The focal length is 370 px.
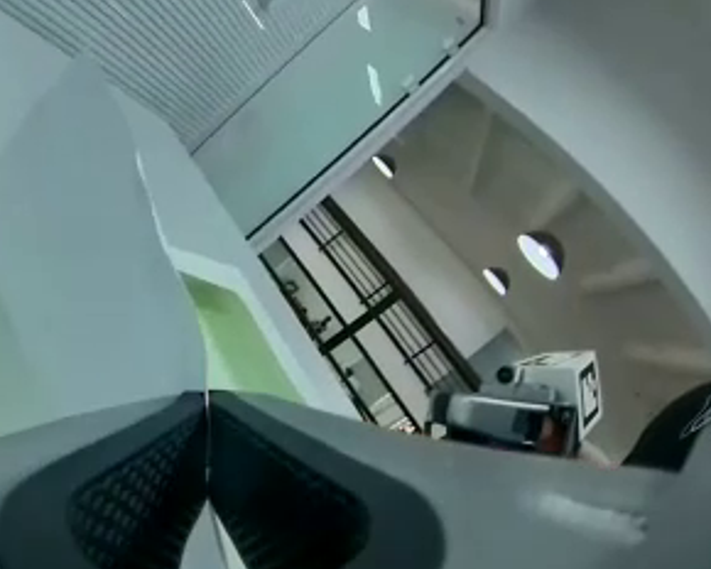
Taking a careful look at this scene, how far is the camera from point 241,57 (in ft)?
3.248

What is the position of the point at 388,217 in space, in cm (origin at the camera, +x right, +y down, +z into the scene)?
(56.4, -108.1, 621.6)

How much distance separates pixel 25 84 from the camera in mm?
340

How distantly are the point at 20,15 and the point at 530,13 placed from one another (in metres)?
2.795

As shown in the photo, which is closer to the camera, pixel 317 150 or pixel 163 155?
pixel 163 155

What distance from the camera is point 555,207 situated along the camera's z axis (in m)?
4.916

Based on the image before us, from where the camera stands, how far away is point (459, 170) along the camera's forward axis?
5.673 meters

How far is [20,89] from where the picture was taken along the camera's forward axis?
322 millimetres

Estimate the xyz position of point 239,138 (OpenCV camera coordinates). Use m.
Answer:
(-0.459, -0.607, 1.409)

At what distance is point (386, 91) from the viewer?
6.179 feet

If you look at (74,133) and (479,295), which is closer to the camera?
(74,133)

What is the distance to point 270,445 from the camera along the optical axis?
0.084 m

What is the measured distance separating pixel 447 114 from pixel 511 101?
139.81 inches

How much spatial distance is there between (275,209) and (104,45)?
1476 mm

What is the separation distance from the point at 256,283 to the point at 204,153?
0.801 meters

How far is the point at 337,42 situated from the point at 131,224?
1537 mm

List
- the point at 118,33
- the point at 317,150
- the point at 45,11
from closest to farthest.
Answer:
the point at 45,11 → the point at 118,33 → the point at 317,150

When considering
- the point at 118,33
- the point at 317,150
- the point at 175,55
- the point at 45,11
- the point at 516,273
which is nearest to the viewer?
the point at 45,11

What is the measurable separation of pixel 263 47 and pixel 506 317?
5788 millimetres

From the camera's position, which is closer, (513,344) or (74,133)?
(74,133)

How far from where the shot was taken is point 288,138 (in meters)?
1.649

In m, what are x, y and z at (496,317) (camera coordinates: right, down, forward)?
(2.173, 0.532, 6.049)

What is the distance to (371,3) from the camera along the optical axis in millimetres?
1265
